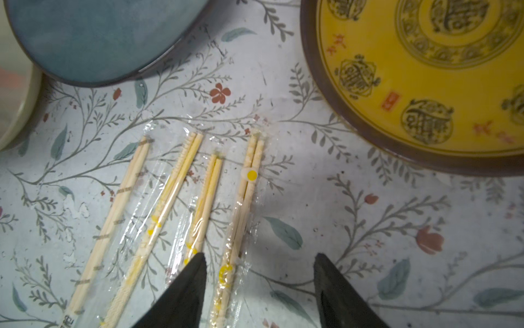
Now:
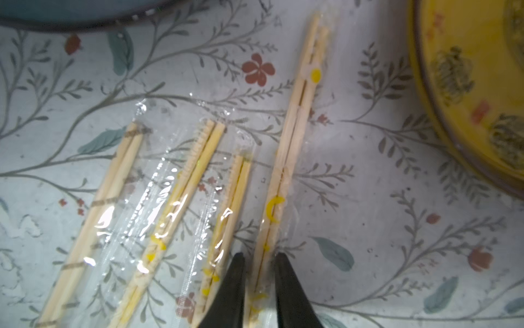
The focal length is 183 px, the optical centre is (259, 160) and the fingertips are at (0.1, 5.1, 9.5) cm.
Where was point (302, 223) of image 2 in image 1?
[257, 205]
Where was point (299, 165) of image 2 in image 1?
[251, 158]
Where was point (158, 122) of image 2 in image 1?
[158, 134]
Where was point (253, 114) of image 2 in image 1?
[217, 123]
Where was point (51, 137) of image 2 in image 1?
[101, 150]
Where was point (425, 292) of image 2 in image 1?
[377, 275]
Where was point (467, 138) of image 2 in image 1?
[375, 124]
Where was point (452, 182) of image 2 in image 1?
[383, 164]
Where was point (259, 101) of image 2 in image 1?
[221, 114]
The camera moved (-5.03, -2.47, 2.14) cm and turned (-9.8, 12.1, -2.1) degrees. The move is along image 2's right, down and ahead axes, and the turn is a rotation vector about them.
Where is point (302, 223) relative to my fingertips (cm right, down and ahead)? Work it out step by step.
Match in image 1: (257, 205)
Lens distortion: small
With the camera's turn undone = (257, 205) rotated by (9.8, -12.1, 2.1) degrees = (217, 173)
Parallax in x = 217 - 302 = -85 px
Pixels from centre = 217 - 259 = -42 px
Depth = (focal length * move right - pixels from centre * move ahead) / parallax = (183 * (-5.03) - (-42) * 2.14) / (-85) = (-920.49 - (-89.88)) / (-85) = -830.61 / (-85) = 9.8 cm
Right of the camera ≈ 2.3 cm
Down from the camera ≈ 3.1 cm
From the fingertips = (right, down, depth) - fingertips = (2.3, 3.1, 9.8) - (0.1, 5.1, 9.5) = (2.2, -2.0, 0.3) cm
Between the fingers? maybe
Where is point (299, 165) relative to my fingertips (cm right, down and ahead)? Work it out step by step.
Match in image 1: (251, 158)
Lens distortion: small
With the camera's turn undone = (251, 158) rotated by (9.8, -12.1, 2.1) degrees = (211, 125)
Parallax in x = 211 - 299 = -88 px
Pixels from centre = 211 - 259 = -48 px
Depth = (focal length * move right - pixels from centre * move ahead) / parallax = (183 * (-5.03) - (-48) * 2.14) / (-88) = (-920.49 - (-102.72)) / (-88) = -817.77 / (-88) = 9.3 cm
Right of the camera = (x - centre x) * depth / focal length = (299 - 259) * 9.3 / 183 = 2.0 cm
Down from the camera = (y - centre y) * depth / focal length = (165 - 160) * 9.3 / 183 = 0.3 cm
From the fingertips = (right, down, depth) - fingertips = (2.0, 0.3, 9.3) - (0.1, 5.1, 9.5) = (1.9, -4.8, -0.2) cm
Between the fingers? no
